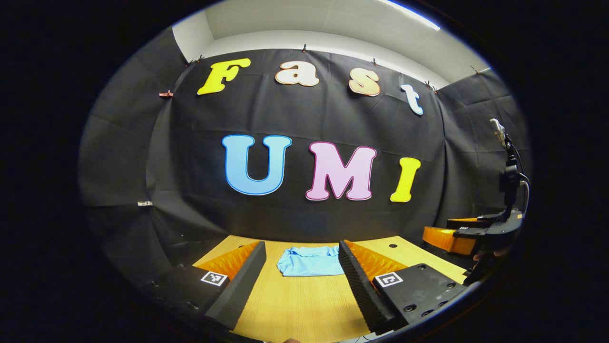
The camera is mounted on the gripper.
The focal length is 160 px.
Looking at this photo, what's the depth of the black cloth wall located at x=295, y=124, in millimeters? Around 697 millimeters
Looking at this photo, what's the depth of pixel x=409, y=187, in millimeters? Around 751 millimeters
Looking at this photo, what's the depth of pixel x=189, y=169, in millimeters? Around 637 millimeters
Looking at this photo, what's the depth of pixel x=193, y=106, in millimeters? Around 641 millimeters
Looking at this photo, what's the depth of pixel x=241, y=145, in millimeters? Around 669 millimeters
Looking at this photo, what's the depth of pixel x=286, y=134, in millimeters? Around 692 millimeters
